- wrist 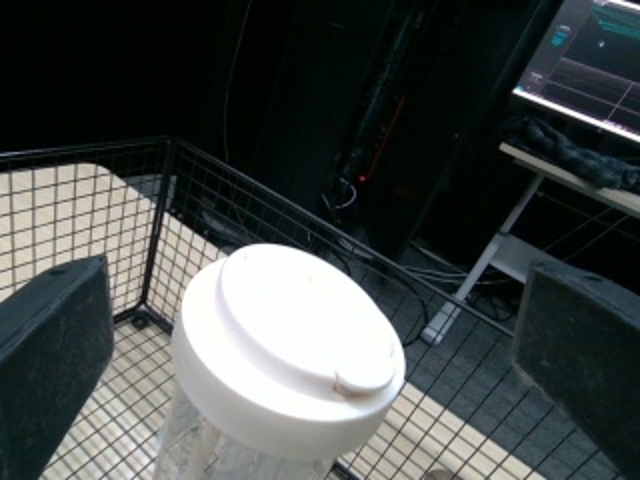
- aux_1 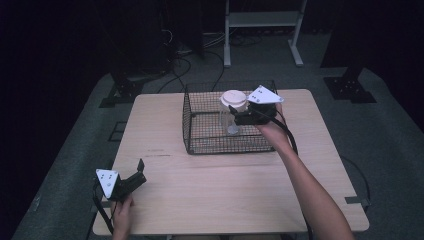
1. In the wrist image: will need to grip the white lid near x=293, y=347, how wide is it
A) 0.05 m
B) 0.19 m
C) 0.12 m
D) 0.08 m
D)
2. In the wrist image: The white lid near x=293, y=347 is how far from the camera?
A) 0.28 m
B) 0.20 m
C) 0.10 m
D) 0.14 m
D)
